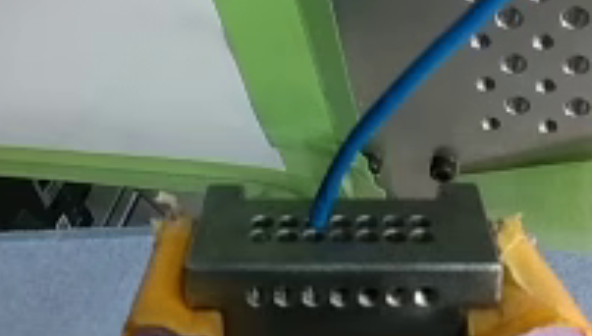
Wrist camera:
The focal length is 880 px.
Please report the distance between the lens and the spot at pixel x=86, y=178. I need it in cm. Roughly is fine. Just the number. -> 44
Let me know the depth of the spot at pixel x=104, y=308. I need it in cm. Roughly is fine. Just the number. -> 45
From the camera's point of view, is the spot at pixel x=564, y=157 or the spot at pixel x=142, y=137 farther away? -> spot at pixel x=142, y=137
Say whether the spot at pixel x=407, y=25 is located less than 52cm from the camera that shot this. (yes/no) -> yes
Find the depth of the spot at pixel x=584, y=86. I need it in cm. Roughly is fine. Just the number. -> 29
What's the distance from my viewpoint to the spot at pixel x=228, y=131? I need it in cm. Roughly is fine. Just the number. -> 37
